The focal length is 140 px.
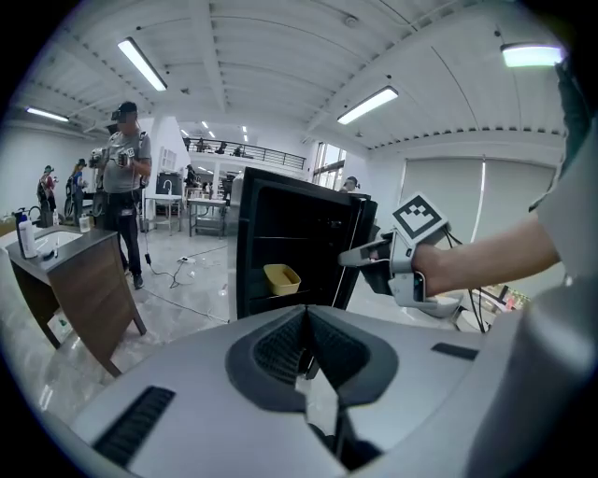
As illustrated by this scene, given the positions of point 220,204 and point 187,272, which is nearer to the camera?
point 187,272

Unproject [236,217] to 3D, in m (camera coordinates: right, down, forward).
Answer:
(-0.144, -0.049, 0.300)

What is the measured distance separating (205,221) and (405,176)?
15.240 feet

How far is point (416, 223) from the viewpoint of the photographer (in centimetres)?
16.2

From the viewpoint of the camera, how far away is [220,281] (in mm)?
1481

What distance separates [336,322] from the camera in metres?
0.08

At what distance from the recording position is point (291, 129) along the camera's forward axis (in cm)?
273.0

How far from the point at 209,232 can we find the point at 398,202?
14.164 feet

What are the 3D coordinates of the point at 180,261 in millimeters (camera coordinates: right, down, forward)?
(-1649, 315, 1587)

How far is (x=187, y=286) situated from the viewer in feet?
4.03

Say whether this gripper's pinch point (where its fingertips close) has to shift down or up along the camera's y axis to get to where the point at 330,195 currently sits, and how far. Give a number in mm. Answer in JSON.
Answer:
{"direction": "up", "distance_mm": 177}

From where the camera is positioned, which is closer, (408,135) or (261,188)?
(261,188)

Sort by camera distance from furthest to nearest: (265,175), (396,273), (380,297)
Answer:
(380,297), (265,175), (396,273)

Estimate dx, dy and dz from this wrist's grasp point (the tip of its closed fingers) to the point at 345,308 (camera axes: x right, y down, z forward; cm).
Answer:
(16.8, 22.5, 40.7)

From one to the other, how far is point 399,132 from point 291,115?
2.34 metres

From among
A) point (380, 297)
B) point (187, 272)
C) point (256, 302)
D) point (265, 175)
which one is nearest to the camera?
point (265, 175)

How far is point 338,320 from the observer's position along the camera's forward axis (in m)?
0.08

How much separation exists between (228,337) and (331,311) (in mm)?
70

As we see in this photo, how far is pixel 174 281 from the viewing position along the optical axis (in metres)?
1.22

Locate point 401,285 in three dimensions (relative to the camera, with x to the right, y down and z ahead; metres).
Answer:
(0.148, 0.069, 0.178)

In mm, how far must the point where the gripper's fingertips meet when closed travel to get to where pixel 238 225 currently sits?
241

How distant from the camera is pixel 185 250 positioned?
189.3 centimetres

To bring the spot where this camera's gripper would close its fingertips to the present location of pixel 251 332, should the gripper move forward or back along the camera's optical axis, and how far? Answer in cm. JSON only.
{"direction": "back", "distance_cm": 4.2}

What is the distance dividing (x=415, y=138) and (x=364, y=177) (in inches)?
65.07

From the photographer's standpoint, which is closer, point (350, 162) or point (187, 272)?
point (187, 272)

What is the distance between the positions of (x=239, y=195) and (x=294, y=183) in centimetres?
13.0

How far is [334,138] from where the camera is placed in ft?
9.87
